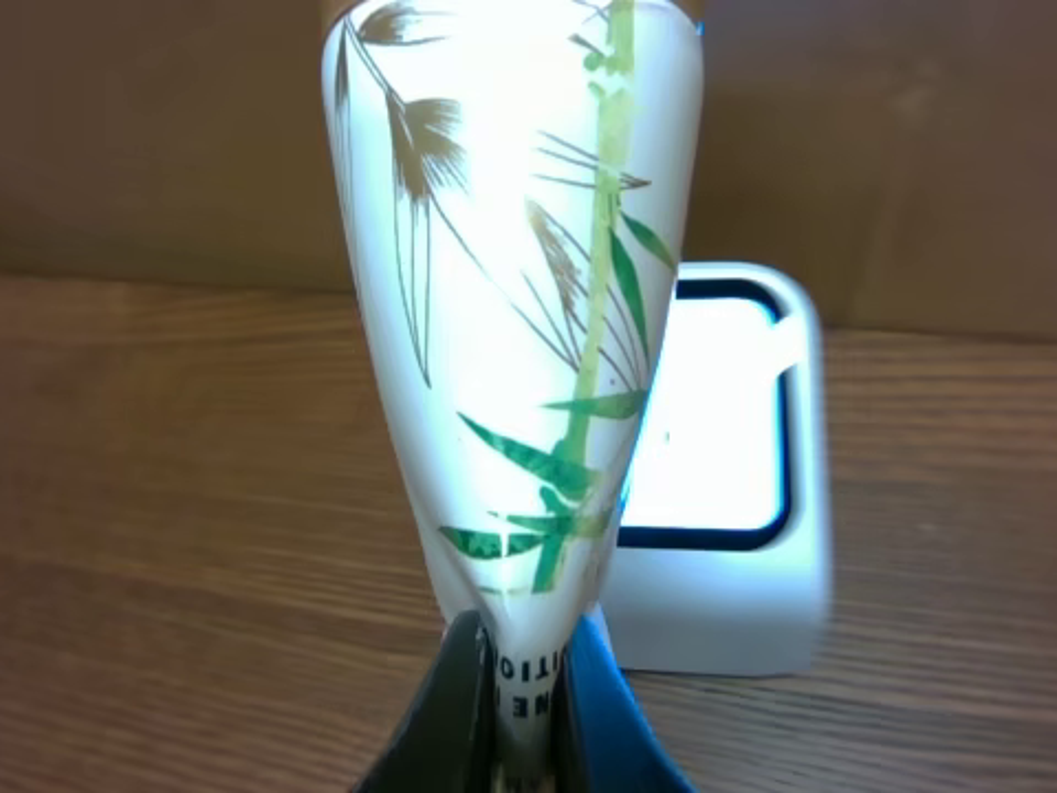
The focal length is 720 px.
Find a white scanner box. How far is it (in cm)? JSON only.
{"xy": [716, 465], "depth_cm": 21.8}
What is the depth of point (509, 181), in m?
0.073
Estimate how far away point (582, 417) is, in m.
0.076
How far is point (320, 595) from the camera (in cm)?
29.1
